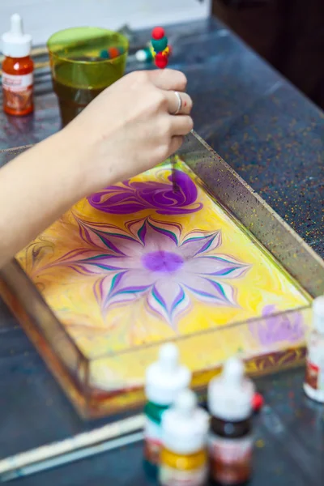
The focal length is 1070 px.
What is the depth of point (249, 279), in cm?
85.9
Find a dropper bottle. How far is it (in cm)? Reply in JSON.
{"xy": [160, 399], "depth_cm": 68.6}
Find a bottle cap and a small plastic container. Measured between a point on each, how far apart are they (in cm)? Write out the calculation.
Bottle cap: pixel (185, 425), depth ≈ 66.0 cm
Small plastic container: pixel (231, 424), depth ≈ 67.7 cm
Gap across the image ≈ 3.0 cm
Depth gap = 67.7 − 66.0 = 1.7 cm
Total distance = √(gap across the image² + depth gap²) = √(3.0² + 1.7²) = 3.4 cm
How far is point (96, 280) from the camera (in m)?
0.85
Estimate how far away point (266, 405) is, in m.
0.76
